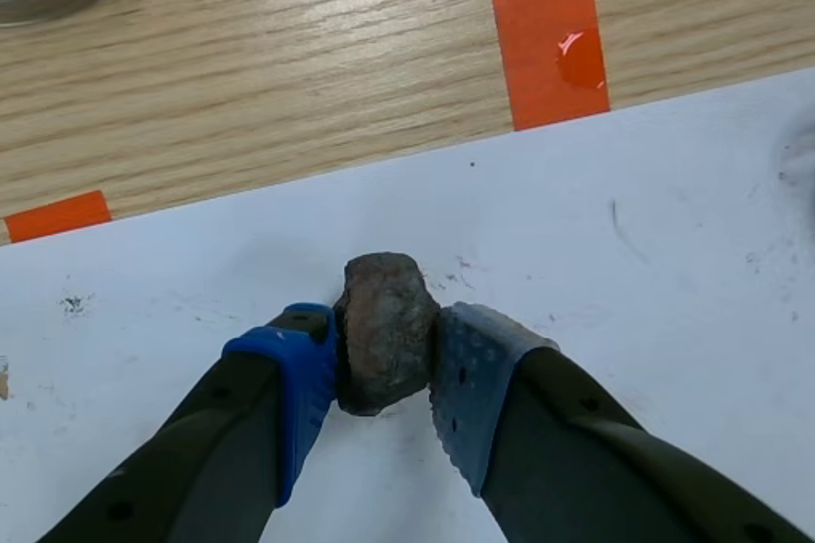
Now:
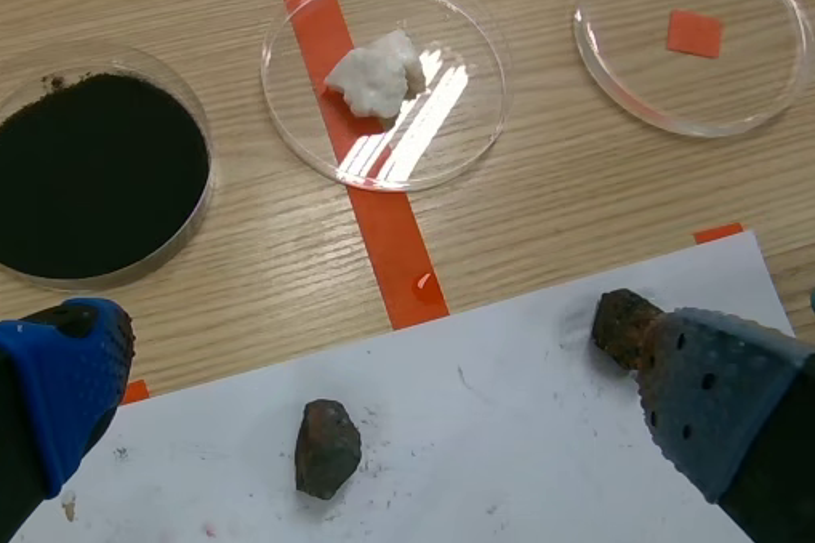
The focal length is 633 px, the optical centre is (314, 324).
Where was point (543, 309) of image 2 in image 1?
[767, 112]
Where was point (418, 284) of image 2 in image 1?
[563, 49]
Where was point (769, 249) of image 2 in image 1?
out of view
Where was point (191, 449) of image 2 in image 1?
[179, 304]
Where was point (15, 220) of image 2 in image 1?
out of view
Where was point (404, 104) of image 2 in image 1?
out of view
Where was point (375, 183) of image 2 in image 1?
out of view
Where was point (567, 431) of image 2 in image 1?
[754, 313]
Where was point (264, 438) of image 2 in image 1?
[293, 294]
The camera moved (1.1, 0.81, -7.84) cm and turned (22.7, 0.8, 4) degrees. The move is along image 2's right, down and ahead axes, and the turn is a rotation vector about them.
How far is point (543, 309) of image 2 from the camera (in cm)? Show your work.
Match in image 1: (767, 112)
Lens distortion: small
With the camera's turn undone = (767, 112) rotated by (-22.7, -0.8, -4) degrees = (722, 342)
Shift in x = 722 - 543 = 179 px
Pixels from centre = 722 - 314 = 408 px
Depth = (focal length * move right - pixels from centre * move ahead) / shift = (633 * 1.1 - 408 * (-7.84)) / 179 = (696.3 - (-3198.72)) / 179 = 3895.02 / 179 = 21.8 cm
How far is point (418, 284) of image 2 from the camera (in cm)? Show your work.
Match in image 1: (563, 49)
Lens distortion: small
With the camera's turn undone = (563, 49) rotated by (-22.7, -0.8, -4) degrees = (522, 301)
Shift in x = 522 - 418 = 104 px
Pixels from centre = 522 - 314 = 208 px
Depth = (focal length * move right - pixels from centre * move ahead) / shift = (633 * 1.1 - 208 * (-7.84)) / 104 = (696.3 - (-1630.72)) / 104 = 2327.02 / 104 = 22.4 cm
